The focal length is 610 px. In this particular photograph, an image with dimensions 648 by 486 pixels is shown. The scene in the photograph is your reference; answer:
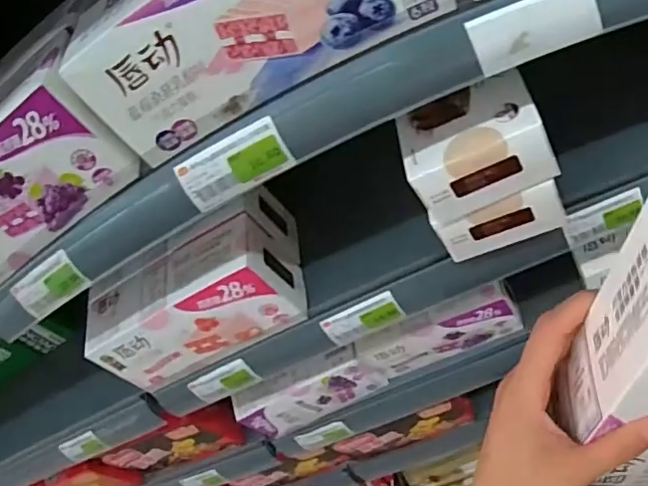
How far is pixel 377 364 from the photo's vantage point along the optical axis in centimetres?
73.9

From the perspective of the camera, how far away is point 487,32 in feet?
1.138

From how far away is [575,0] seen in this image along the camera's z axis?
1.070ft

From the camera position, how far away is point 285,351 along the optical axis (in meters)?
0.627

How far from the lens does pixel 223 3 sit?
0.325 metres

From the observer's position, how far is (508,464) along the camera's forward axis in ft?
0.957

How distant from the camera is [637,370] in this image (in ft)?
0.748
